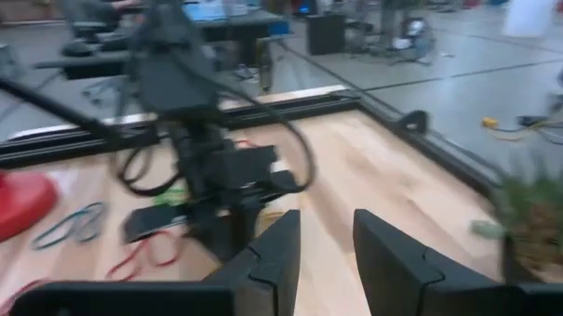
Operator: How far ahead, along the approach direction, is the small potted plant located at <538, 200> from the gripper fingers in cm? Roughly is fine. Just the number.
Robot: 14
Operator: The small potted plant located at <538, 200> sideways from the fingers: how far in cm? Roughly is fine.
Robot: 19 to the right
